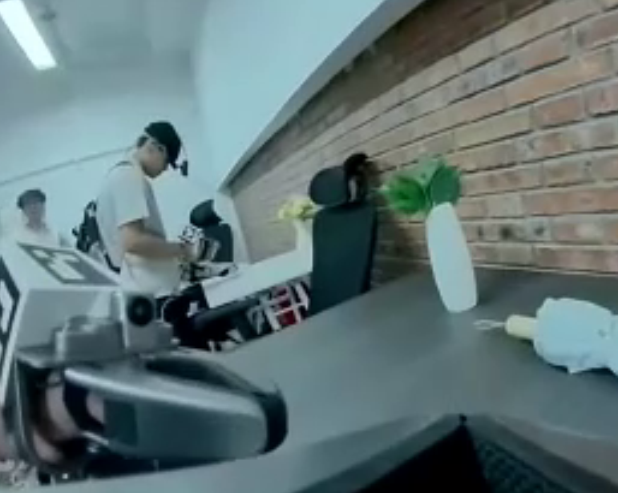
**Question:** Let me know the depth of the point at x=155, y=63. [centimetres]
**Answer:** Approximately 414.5 centimetres

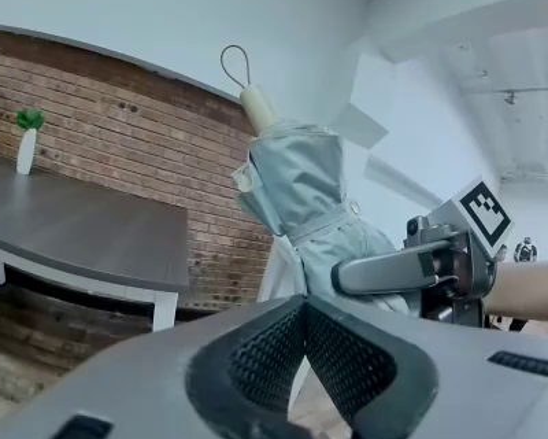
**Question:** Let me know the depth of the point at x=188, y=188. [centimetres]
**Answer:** Approximately 119.1 centimetres

